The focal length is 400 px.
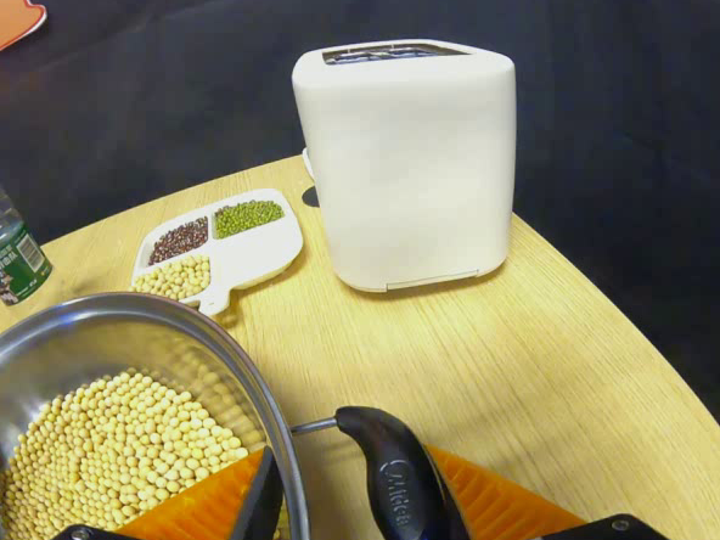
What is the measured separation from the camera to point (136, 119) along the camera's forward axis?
0.460 metres

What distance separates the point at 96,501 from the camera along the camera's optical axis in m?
0.137

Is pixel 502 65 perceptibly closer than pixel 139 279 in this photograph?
Yes

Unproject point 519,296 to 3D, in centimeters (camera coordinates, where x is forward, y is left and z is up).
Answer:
(23.1, -10.1, -1.8)

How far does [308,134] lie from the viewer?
0.189 m

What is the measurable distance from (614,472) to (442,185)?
18.3cm

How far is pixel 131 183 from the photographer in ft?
1.693

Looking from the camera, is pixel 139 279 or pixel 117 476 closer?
pixel 117 476

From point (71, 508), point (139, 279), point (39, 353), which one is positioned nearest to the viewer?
point (71, 508)

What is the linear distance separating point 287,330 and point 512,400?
0.142 m

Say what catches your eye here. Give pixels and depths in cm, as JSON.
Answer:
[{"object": "toaster", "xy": [409, 161], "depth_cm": 18.3}]

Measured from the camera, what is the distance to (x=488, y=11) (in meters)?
0.453

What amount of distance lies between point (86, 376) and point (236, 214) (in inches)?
8.42

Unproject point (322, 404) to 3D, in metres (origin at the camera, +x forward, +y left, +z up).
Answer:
(0.192, 0.019, -0.079)

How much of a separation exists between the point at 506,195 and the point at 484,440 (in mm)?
147

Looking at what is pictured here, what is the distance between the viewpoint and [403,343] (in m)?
0.217

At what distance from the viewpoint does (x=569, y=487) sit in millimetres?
130

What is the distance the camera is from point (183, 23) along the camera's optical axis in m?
0.393
